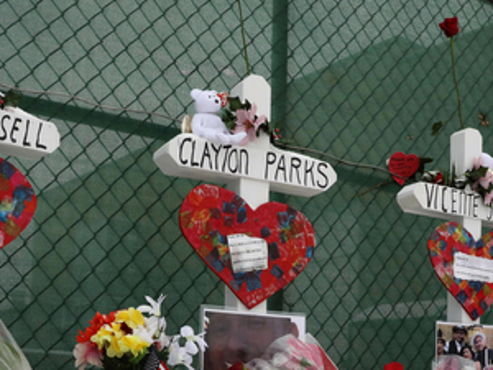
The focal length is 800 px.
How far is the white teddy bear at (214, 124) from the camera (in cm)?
206.5
